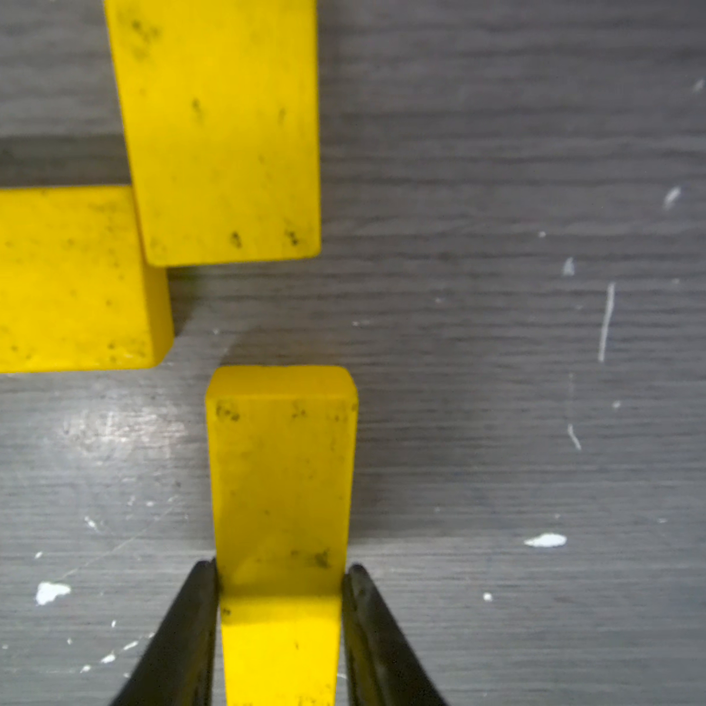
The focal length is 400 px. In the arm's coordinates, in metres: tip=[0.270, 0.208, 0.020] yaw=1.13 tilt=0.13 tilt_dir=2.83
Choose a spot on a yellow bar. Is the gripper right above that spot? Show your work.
Yellow bar: pixel (280, 413)
Where the gripper would land: (301, 580)
Gap right in the picture ~ -0.004 m
Gap up in the picture ~ 0.046 m
Picture right, in the arm's axes = (cos(yaw), sin(yaw)) = (cos(1.13), sin(1.13)) = (0.427, 0.904)
Picture up, in the arm's axes = (-sin(yaw), cos(yaw)) = (-0.904, 0.427)
Move = gap right * picture right + gap up * picture up = -0.004 * (0.427, 0.904) + 0.046 * (-0.904, 0.427) = (-0.043, 0.016) m
New position = tip + move = (0.270, 0.208) + (-0.043, 0.016) = (0.227, 0.224) m
Length of the move = sqrt((-0.043)**2 + 0.016**2) = 0.046 m
Lined up (within 0.02 m)? 0.046 >= 0.02, so no
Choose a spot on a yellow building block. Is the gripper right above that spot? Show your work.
Yellow building block: pixel (217, 65)
Where the gripper would land: (301, 580)
Gap right in the picture ~ -0.012 m
Gap up in the picture ~ 0.097 m
Picture right, in the arm's axes = (cos(yaw), sin(yaw)) = (cos(1.13), sin(1.13)) = (0.427, 0.904)
Picture up, in the arm's axes = (-sin(yaw), cos(yaw)) = (-0.904, 0.427)
Move = gap right * picture right + gap up * picture up = -0.012 * (0.427, 0.904) + 0.097 * (-0.904, 0.427) = (-0.093, 0.031) m
New position = tip + move = (0.270, 0.208) + (-0.093, 0.031) = (0.177, 0.239) m
Length of the move = sqrt((-0.093)**2 + 0.031**2) = 0.098 m
Lined up (within 0.02 m)? 0.098 >= 0.02, so no
